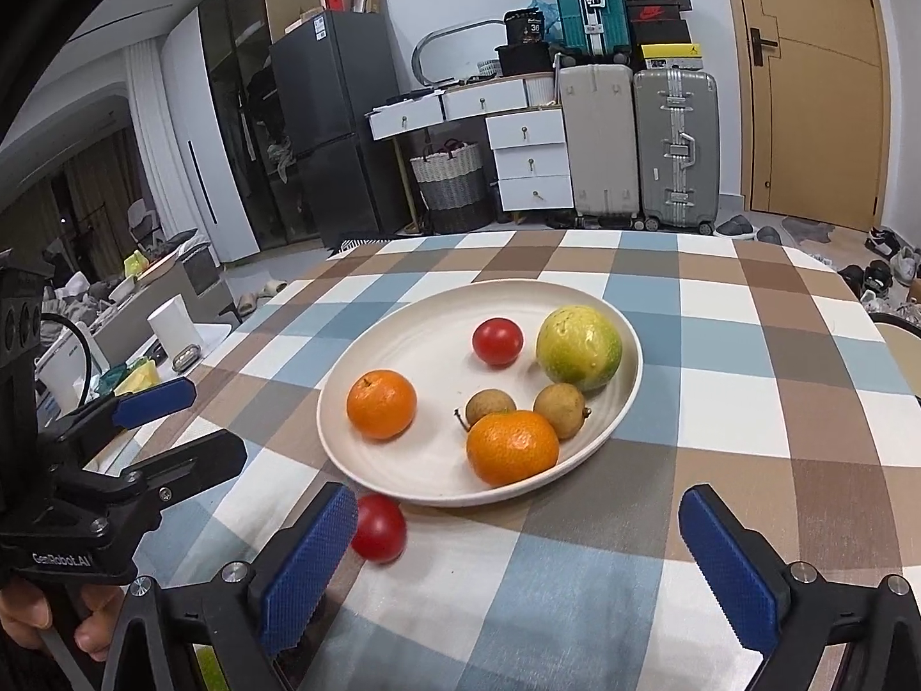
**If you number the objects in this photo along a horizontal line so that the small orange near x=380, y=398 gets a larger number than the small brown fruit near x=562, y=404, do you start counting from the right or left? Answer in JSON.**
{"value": "right"}

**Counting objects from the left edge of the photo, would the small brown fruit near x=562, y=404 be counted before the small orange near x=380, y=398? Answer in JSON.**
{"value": "no"}

